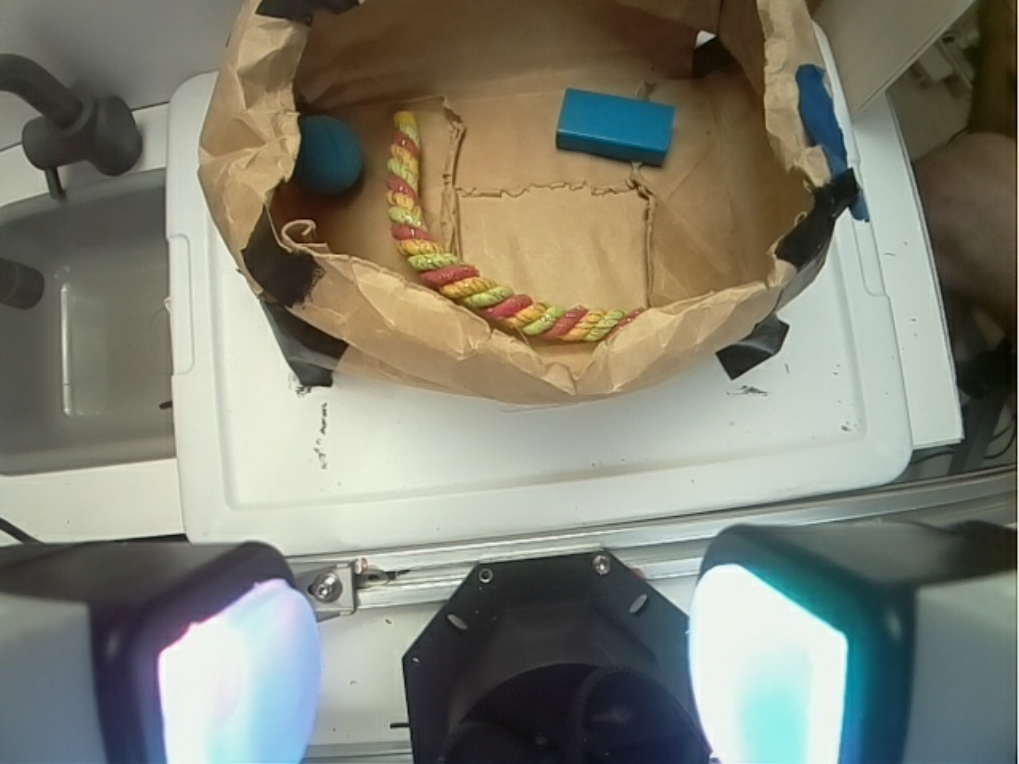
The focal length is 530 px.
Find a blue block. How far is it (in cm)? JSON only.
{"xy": [615, 124], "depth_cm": 28.3}
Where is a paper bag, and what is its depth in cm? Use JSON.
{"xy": [478, 341], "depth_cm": 16.8}
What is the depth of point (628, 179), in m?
0.296
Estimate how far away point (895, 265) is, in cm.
29.3
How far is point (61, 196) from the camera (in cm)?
33.6
